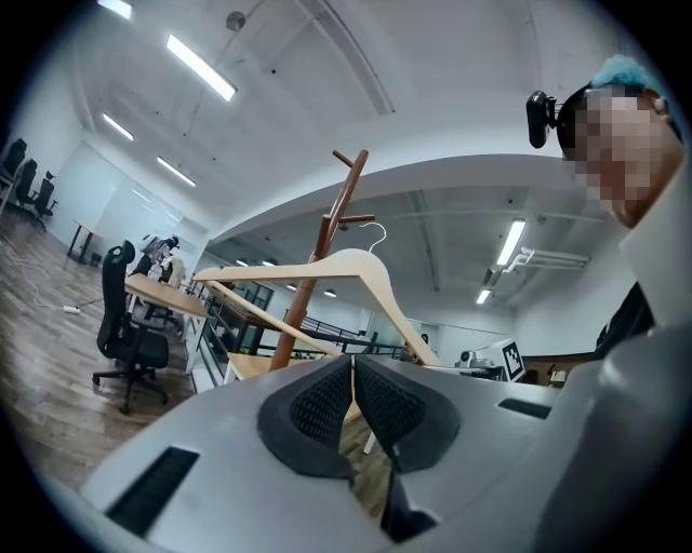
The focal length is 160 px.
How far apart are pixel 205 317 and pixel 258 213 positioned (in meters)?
1.437

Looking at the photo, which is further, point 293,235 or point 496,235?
point 293,235

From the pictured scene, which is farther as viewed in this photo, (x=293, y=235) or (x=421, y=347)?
(x=293, y=235)

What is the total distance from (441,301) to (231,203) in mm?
7514

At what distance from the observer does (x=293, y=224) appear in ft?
12.876

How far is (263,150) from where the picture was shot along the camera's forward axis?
234.8cm

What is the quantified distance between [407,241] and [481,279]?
8.086 feet

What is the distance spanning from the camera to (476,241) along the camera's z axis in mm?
2659

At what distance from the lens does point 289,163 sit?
2.531m

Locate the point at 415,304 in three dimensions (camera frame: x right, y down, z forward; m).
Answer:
(2.419, 1.014, 5.506)

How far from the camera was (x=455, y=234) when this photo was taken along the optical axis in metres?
2.758

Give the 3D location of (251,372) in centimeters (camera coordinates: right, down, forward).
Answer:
(-56.6, 57.0, 79.7)

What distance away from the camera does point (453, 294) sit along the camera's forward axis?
16.830 feet

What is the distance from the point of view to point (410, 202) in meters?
2.412

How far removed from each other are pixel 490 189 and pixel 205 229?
6.698 metres

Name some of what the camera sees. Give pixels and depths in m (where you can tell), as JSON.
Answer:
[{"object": "coat rack", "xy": [321, 243], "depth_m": 0.318}, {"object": "hanger", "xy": [357, 265]}]

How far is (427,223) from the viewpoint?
2.783 metres

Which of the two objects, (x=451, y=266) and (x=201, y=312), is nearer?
(x=201, y=312)
